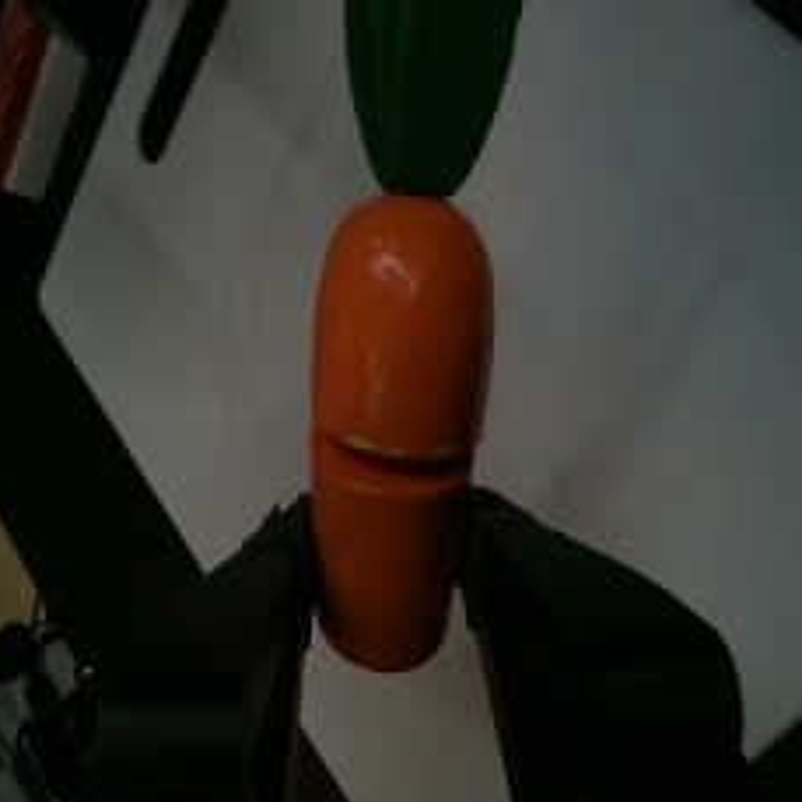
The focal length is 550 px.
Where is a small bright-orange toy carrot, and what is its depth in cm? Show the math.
Pixel: (404, 309)
Endpoints: (315, 325), (490, 339)
Size in the image = √((490 - 315)² + (339 - 325)²) = 176 px
Physical size ≈ 3.0 cm
Distance = focal length · physical size / size in the image = 550 · 3.0 / 176 = 9.4 cm
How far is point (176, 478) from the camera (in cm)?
28.6
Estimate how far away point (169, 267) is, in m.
0.278
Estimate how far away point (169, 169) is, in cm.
27.4
